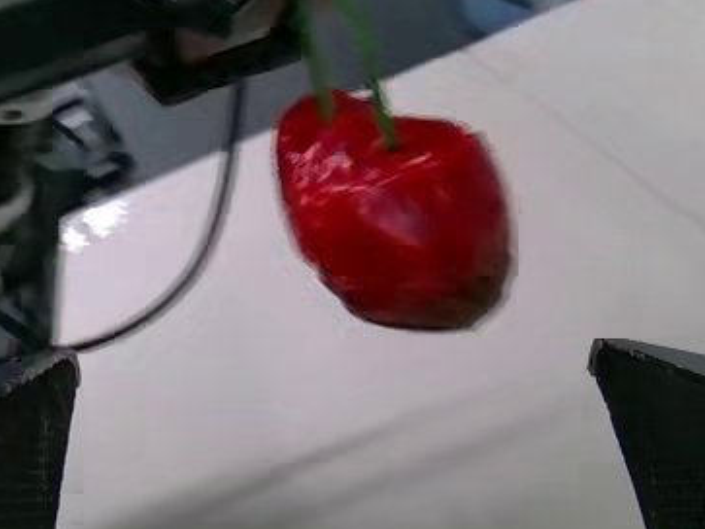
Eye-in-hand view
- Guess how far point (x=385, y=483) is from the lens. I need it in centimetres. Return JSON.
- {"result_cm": 33.6}
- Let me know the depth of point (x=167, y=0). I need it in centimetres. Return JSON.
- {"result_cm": 14.3}
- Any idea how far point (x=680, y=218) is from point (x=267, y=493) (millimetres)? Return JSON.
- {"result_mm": 255}
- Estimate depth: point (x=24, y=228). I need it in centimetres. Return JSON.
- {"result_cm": 30.7}
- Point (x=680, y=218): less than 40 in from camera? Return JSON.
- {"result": true}
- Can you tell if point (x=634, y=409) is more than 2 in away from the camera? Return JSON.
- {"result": true}
